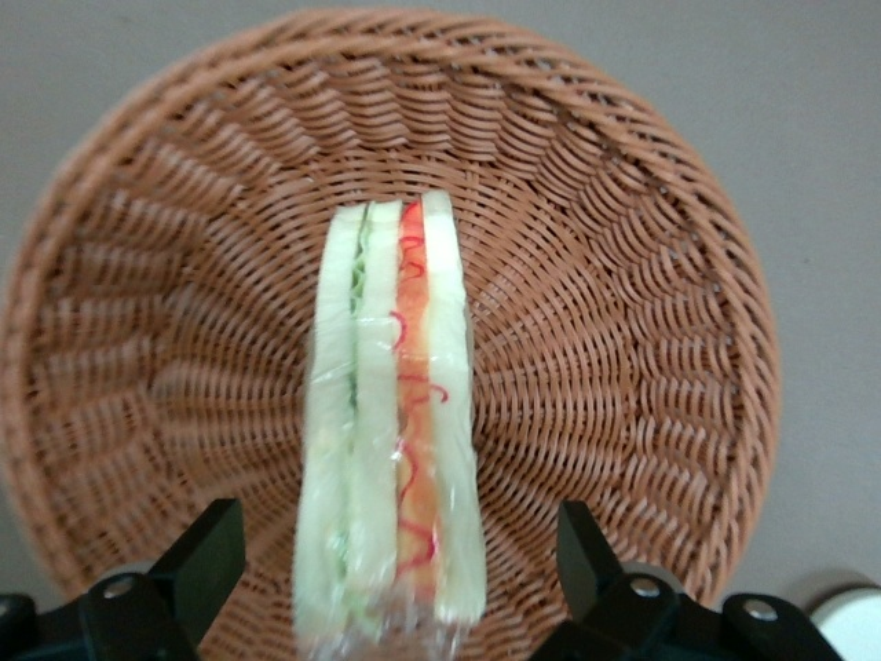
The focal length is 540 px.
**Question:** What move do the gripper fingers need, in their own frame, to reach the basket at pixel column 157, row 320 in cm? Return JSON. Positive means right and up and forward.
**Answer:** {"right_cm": -11.2, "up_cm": 4.8, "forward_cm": 7.7}

